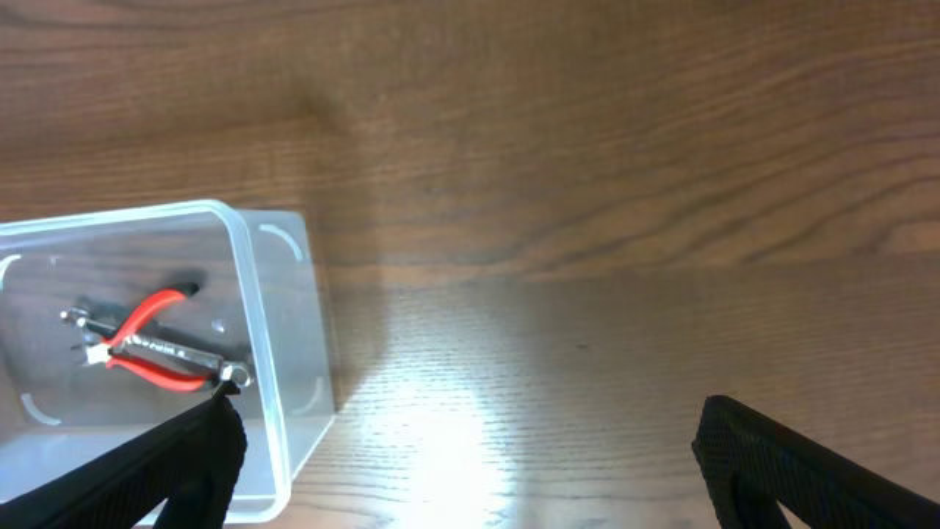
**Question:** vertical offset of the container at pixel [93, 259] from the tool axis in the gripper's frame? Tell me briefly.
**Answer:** It's 3.2 inches down in the gripper's frame.

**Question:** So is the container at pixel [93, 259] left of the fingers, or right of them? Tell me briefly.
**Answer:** Left!

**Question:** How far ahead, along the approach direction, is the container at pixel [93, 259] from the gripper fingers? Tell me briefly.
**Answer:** Around 10.4 inches forward.

